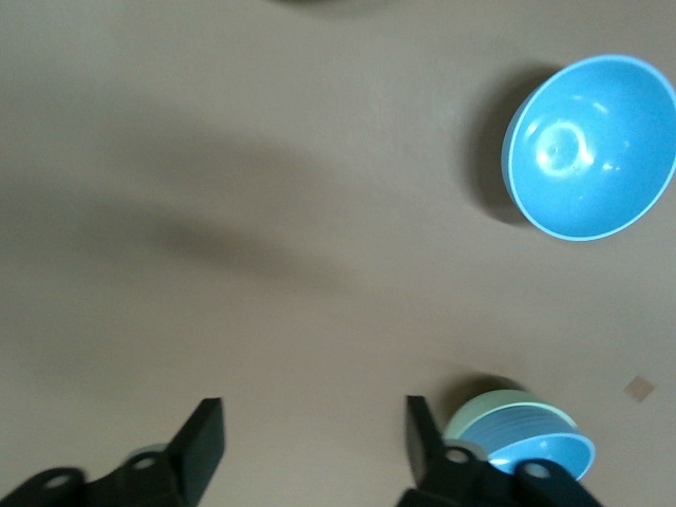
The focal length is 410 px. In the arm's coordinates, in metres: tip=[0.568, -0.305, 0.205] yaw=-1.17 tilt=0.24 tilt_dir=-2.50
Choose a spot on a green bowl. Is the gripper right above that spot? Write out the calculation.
Green bowl: at (496, 406)
Where the gripper would land: (315, 251)
Offset right in the image ≈ 0.162 m
Offset up in the image ≈ -0.139 m
Image right, in the arm's axes = (cos(yaw), sin(yaw)) = (cos(-1.17), sin(-1.17)) = (0.390, -0.921)
Image up, in the arm's axes = (-sin(yaw), cos(yaw)) = (0.921, 0.390)
Move = offset right · image right + offset up · image up = 0.162 · (0.390, -0.921) + (-0.139) · (0.921, 0.390) = (-0.065, -0.203) m
Target = tip + move = (0.568, -0.305) + (-0.065, -0.203) = (0.503, -0.508) m
Distance to move = √((-0.065)² + (-0.203)²) = 0.213 m
Lined up (within 0.02 m)? 0.213 ≥ 0.02, so no
